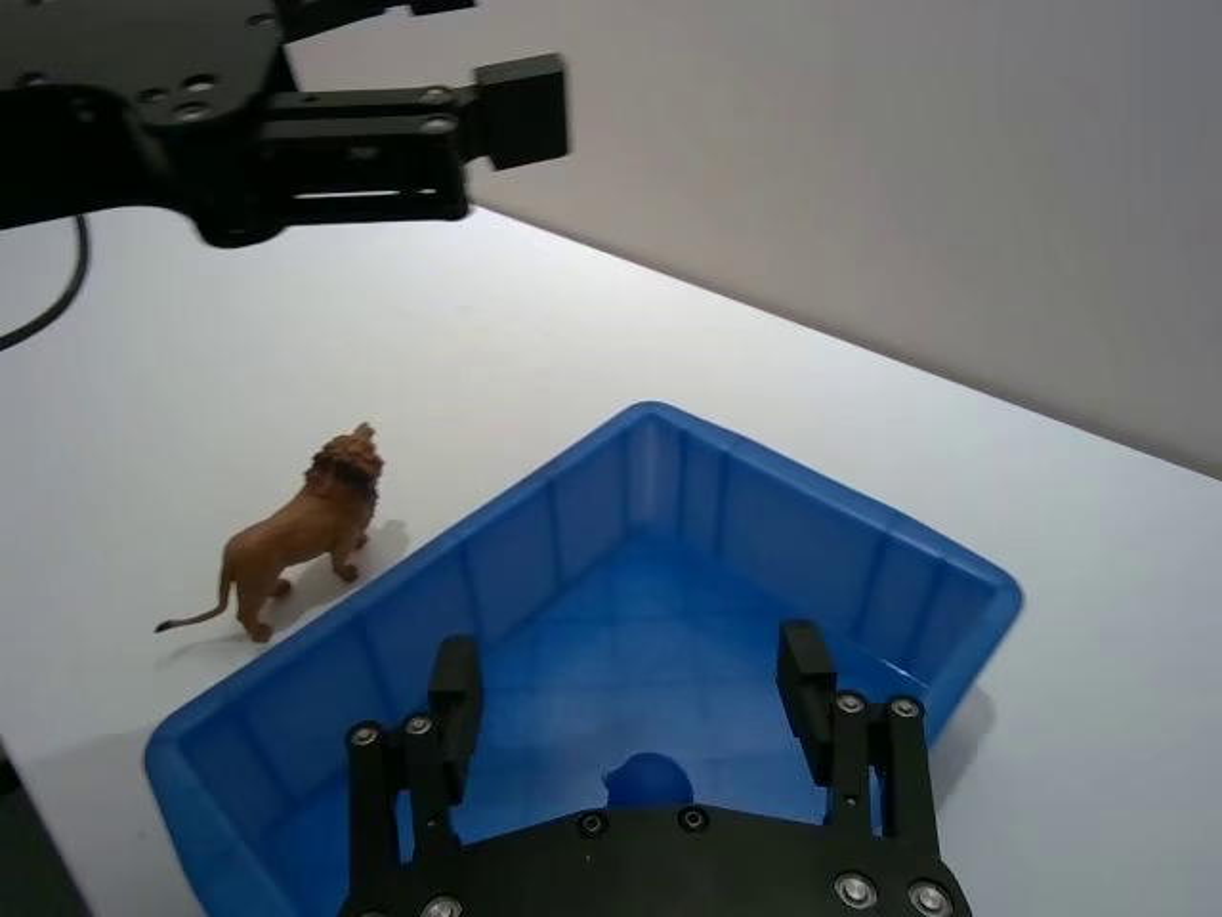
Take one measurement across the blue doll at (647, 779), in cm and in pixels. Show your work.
Physical size ≈ 3.2 cm
Opposite edges: (604, 781), (688, 779)
Size in pixels = √((688 − 604)² + (781 − 779)²) = 84 px
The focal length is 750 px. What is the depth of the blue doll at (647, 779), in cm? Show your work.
Depth = focal length × physical size / size in pixels = 750 × 3.2 / 84 = 28.6 cm
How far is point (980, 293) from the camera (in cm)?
45.0
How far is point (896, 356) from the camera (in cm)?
50.0
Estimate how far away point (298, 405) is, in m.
0.473
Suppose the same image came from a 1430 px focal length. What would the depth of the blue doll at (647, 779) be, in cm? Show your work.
Depth = focal length × physical size / size in pixels = 1430 × 3.2 / 84 = 54.5 cm
